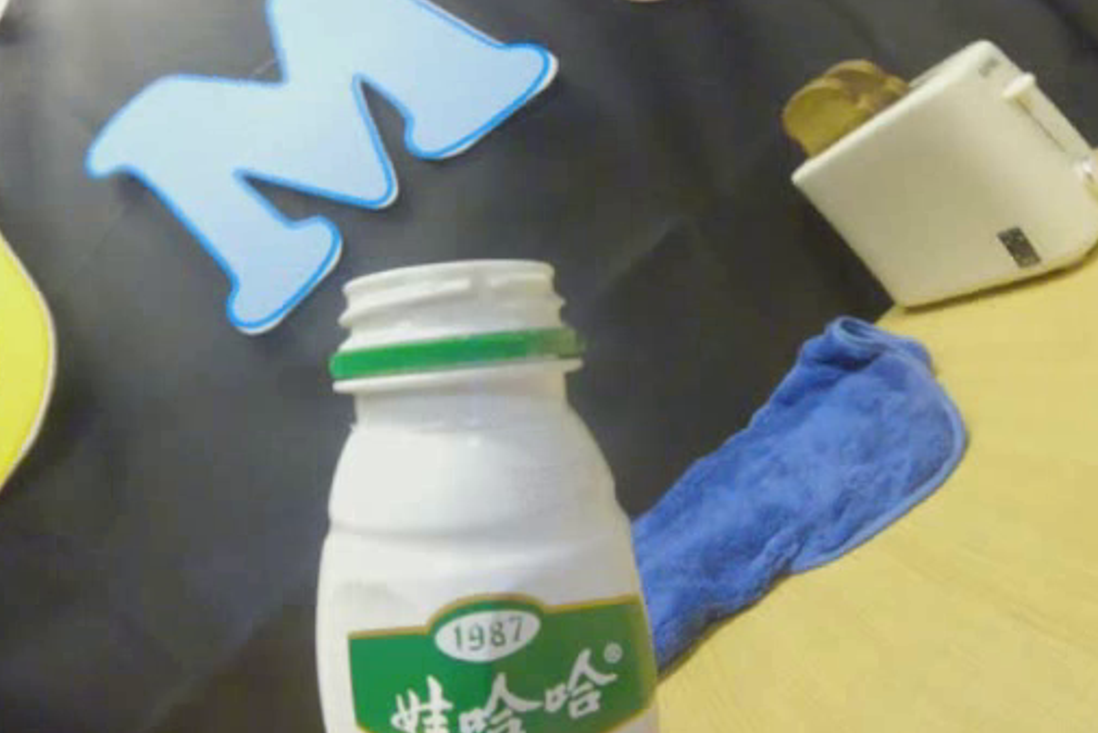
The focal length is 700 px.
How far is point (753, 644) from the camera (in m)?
0.36
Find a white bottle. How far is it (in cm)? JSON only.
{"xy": [485, 647], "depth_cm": 8.9}
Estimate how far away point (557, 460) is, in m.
0.10
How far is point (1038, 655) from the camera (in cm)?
19.2
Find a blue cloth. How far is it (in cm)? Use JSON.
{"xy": [844, 451], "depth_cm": 40.9}
